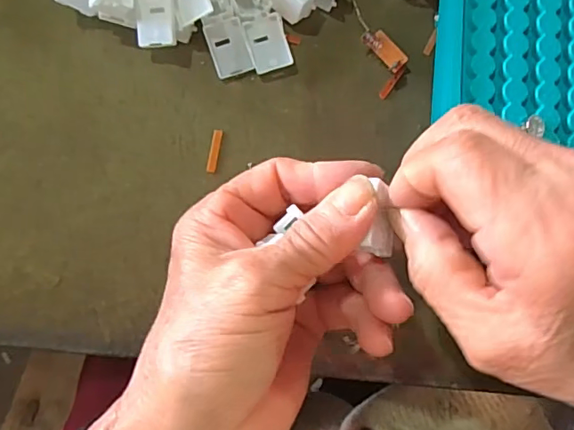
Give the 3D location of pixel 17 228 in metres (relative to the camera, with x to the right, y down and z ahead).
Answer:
(-0.132, 0.007, 0.255)

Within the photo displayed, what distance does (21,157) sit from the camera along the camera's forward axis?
260mm

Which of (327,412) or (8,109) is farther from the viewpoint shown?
(327,412)

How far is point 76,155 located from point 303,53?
12.8 centimetres

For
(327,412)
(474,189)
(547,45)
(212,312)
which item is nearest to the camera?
(474,189)

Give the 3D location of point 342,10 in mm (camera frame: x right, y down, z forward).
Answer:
(30, -110, 275)

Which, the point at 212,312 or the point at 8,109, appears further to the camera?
the point at 8,109

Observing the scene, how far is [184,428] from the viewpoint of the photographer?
0.172m

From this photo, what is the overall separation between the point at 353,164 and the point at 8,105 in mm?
179

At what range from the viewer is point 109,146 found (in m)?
0.260

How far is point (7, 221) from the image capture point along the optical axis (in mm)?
255

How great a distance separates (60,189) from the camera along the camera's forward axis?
10.22 inches

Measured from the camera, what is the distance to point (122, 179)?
0.852ft

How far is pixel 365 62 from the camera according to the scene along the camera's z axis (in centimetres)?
27.4

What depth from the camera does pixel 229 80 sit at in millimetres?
268

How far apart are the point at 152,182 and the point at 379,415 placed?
186 mm

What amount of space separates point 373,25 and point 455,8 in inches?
1.80

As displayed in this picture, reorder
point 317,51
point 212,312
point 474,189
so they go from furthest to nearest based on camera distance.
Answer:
point 317,51 > point 212,312 > point 474,189

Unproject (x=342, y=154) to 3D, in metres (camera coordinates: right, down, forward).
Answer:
(0.029, -0.032, 0.267)

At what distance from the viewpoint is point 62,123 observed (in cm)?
26.0

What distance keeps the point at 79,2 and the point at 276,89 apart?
4.10 inches

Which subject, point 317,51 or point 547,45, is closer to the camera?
point 547,45

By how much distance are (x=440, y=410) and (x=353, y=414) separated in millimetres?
88
